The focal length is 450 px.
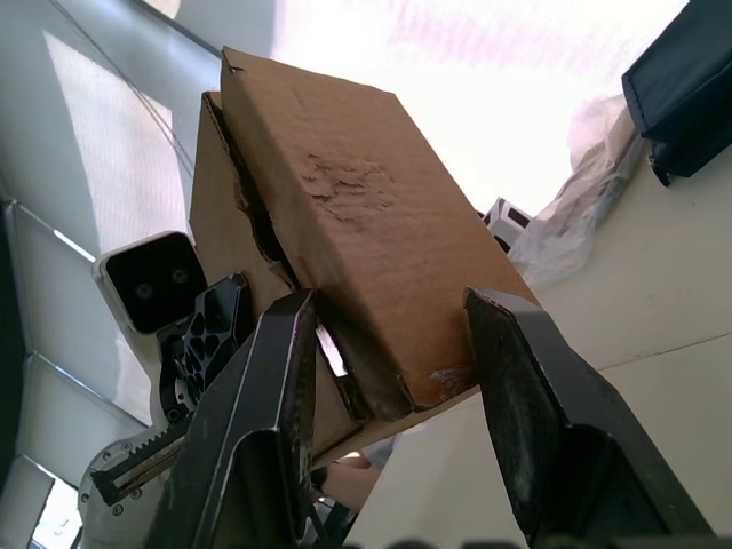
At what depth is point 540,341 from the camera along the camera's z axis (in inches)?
2.77

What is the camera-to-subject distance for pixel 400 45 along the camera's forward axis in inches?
32.21

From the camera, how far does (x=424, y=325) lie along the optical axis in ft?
0.32

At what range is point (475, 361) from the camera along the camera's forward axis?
9.4 cm

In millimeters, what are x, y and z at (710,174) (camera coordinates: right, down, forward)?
(279, -78, 356)

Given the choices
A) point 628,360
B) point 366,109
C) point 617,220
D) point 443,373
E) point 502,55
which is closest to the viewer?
point 443,373

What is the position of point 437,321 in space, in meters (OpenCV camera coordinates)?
(0.016, 0.011, 0.100)

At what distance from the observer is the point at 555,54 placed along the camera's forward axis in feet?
2.33

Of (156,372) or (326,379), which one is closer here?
(326,379)

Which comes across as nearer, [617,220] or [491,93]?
[617,220]

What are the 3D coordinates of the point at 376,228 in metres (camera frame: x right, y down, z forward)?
(0.003, -0.011, 0.110)

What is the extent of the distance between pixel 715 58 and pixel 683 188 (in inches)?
3.96

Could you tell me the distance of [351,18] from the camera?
82.9cm

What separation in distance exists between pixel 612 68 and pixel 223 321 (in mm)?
757

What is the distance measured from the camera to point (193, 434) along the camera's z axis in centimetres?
6.1

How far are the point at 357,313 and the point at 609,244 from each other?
422mm

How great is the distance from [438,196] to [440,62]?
771 millimetres

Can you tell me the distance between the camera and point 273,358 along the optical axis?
7.1 centimetres

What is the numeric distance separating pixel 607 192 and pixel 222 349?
46.3 centimetres

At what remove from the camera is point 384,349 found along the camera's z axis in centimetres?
9.2

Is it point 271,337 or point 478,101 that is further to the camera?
point 478,101

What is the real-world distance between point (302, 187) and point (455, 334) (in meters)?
0.05

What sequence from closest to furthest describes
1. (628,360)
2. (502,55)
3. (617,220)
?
(628,360) < (617,220) < (502,55)
